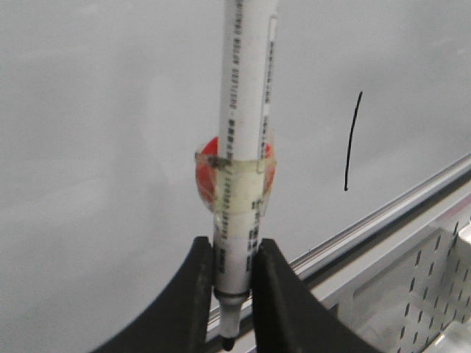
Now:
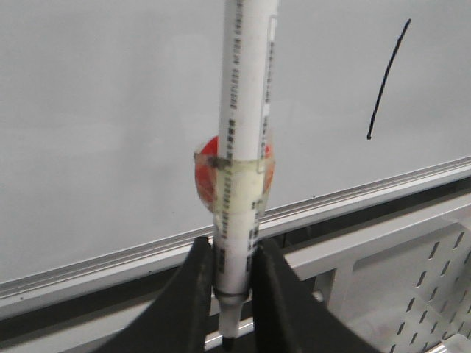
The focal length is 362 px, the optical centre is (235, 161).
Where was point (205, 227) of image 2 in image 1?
hidden
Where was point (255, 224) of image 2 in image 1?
moved
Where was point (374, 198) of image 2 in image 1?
[360, 236]
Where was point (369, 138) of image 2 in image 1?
[346, 190]
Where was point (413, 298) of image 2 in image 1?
[409, 303]
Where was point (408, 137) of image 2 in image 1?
[379, 178]
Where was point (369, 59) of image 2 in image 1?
[335, 130]
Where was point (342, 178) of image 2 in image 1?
[330, 227]
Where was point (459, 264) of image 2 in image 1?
[442, 262]
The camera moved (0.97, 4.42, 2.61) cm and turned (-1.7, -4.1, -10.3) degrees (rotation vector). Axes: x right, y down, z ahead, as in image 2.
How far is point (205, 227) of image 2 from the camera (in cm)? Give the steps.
Same point in image 1: hidden, so can't triangulate
Depth ≈ 20.9 cm
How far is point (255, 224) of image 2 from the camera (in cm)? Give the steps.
Same point in image 1: it moved, so can't triangulate
Depth ≈ 11.4 cm
